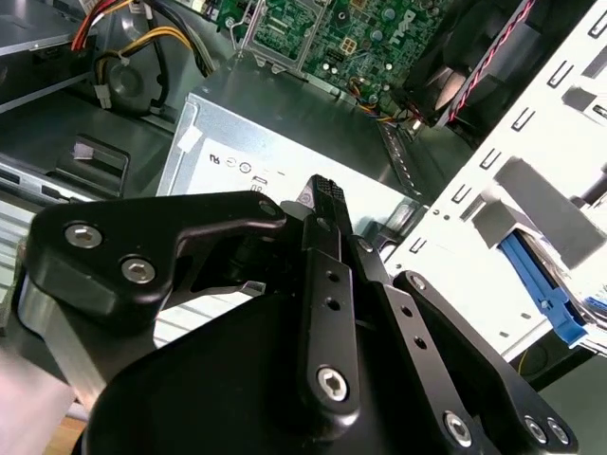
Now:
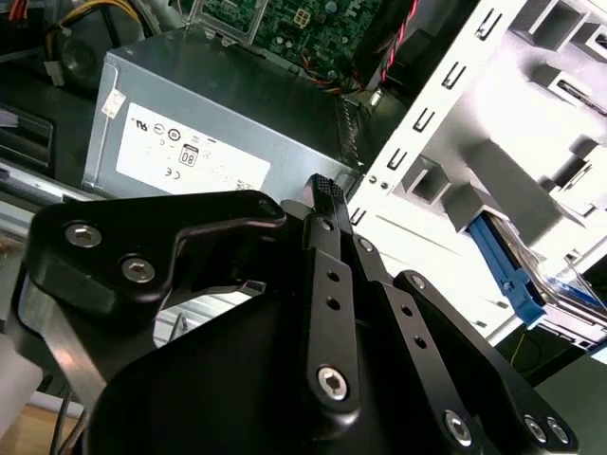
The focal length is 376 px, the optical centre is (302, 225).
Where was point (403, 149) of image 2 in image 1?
[468, 185]
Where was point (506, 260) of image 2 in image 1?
[543, 278]
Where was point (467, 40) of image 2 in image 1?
[539, 88]
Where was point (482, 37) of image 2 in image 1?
[553, 85]
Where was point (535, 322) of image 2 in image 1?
[577, 342]
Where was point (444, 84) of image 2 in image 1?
[513, 127]
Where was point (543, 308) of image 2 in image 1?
[584, 328]
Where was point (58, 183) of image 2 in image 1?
hidden
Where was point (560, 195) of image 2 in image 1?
[591, 214]
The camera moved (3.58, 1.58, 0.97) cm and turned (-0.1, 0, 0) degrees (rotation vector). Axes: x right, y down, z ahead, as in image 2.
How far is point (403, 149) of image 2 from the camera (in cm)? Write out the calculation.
Same point in image 1: (468, 185)
Lens distortion: small
Corrected for the turn = (468, 185) rotated by (0.1, 0, 0) degrees = (468, 184)
Disparity in x = 468 - 403 = 65 px
Pixels from centre = 468 - 302 = 166 px
Depth = (focal length × move right - pixels from centre × move ahead) / disparity = (376 × 3.58 - 166 × 0.97) / 65 = (1346.08 - 161.02) / 65 = 1185.06 / 65 = 18.2 cm
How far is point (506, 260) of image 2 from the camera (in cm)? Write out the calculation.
Same point in image 1: (543, 278)
Lens distortion: small
Corrected for the turn = (543, 278) rotated by (0.1, 0, 0) degrees = (543, 277)
Disparity in x = 543 - 506 = 37 px
Pixels from centre = 543 - 302 = 241 px
Depth = (focal length × move right - pixels from centre × move ahead) / disparity = (376 × 3.58 - 241 × 0.97) / 37 = (1346.08 - 233.77) / 37 = 1112.31 / 37 = 30.1 cm
